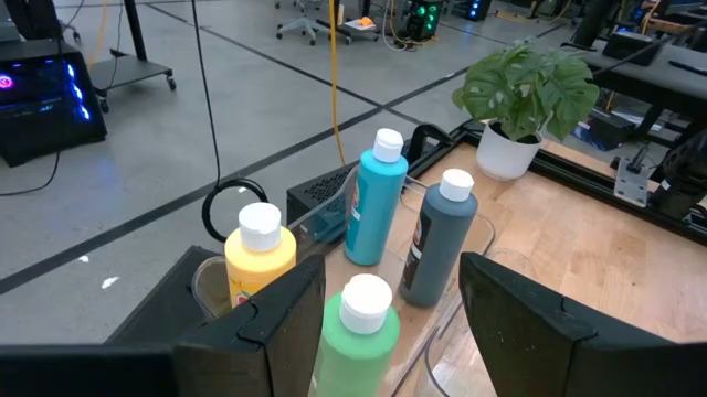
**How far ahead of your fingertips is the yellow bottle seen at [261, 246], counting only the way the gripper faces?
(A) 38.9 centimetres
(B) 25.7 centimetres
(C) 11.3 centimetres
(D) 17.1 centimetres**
C

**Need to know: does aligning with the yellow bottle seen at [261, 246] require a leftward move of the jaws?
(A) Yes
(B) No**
A

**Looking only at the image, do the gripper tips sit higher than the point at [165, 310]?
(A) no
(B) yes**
B

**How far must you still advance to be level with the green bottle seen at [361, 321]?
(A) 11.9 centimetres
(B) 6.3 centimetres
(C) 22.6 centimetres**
B

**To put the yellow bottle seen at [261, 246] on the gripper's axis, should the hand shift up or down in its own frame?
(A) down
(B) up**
A

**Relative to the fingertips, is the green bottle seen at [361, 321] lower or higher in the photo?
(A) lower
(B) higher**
A

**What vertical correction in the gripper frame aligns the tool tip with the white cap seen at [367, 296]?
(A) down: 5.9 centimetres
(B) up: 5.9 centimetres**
A

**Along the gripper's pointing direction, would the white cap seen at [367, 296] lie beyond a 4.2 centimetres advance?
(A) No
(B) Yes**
B

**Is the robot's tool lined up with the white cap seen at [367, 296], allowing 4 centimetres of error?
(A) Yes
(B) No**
B

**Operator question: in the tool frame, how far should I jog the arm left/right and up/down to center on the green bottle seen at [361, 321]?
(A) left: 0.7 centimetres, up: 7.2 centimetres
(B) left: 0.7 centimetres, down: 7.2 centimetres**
B

